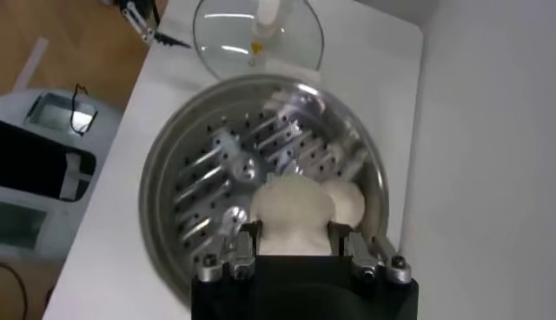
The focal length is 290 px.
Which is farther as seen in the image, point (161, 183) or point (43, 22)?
point (43, 22)

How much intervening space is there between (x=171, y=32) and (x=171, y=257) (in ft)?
1.535

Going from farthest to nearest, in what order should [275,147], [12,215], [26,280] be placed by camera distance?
[26,280] → [12,215] → [275,147]

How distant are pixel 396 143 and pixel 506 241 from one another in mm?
298

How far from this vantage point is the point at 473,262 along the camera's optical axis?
16.84 inches

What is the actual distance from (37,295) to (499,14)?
1607mm

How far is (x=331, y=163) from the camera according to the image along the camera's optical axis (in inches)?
17.17

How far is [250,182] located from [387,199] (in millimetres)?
185

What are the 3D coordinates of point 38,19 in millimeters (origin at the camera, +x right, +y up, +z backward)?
(-1072, 625, -1249)

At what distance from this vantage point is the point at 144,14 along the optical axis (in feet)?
1.623

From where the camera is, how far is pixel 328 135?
435 millimetres

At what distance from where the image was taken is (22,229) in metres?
0.881

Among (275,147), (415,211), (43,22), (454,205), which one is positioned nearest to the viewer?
(275,147)

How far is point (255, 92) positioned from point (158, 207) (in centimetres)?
19.4

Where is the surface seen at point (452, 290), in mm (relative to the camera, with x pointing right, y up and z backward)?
(272, -206, -449)

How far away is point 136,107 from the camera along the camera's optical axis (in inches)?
21.34

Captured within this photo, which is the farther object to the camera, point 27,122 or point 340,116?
point 27,122

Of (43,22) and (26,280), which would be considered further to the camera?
(43,22)

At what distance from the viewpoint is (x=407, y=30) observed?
72.1 centimetres

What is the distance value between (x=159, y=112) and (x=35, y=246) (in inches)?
28.75

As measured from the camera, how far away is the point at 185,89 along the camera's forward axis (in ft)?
1.862

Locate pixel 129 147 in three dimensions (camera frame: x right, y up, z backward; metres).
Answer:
(-0.282, 0.026, -0.523)

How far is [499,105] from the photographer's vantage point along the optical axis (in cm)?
46.8
